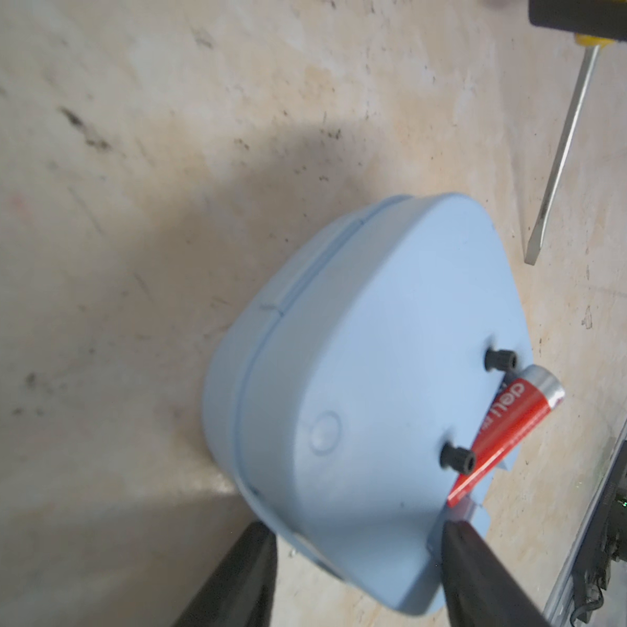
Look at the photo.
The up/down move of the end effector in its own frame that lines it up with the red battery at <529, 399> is 2.6 cm up.
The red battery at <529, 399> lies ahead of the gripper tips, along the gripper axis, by 2.1 cm.
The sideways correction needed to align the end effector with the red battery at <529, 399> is 5.3 cm right.
